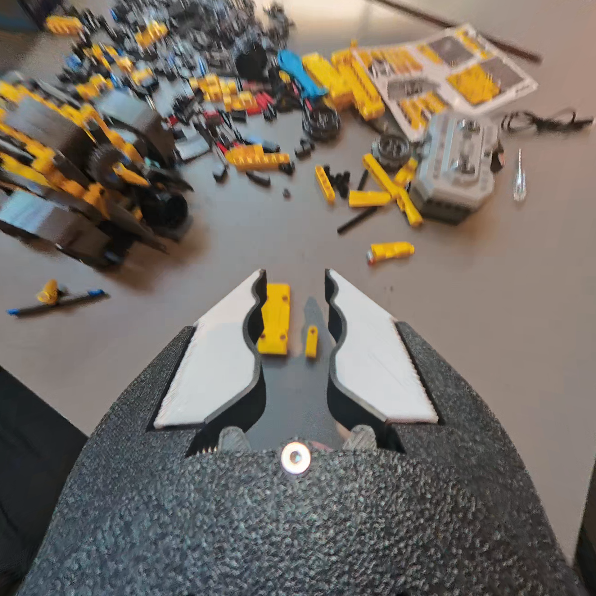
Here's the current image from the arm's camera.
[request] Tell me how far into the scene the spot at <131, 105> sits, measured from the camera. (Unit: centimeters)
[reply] About 19.8 cm
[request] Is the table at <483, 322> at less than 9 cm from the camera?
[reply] Nope
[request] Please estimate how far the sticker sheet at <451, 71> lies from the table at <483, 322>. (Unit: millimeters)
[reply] About 308 mm
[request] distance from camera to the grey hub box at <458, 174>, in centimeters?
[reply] About 21.1 cm
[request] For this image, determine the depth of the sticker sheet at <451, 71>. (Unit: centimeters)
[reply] About 30.0 cm
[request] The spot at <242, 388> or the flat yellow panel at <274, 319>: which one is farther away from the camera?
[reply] The flat yellow panel at <274, 319>
